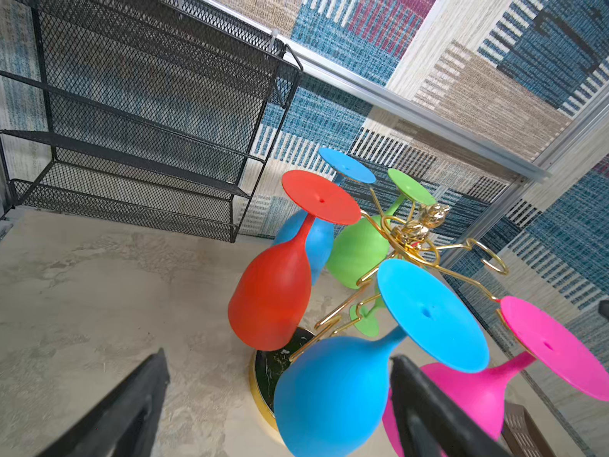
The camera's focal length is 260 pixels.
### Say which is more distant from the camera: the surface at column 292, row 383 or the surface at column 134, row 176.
surface at column 134, row 176

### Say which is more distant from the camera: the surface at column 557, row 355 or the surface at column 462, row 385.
surface at column 462, row 385

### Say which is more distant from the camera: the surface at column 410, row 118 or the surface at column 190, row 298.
surface at column 410, row 118

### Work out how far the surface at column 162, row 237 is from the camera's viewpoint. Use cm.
50.9

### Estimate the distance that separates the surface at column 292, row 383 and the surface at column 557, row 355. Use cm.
20.1

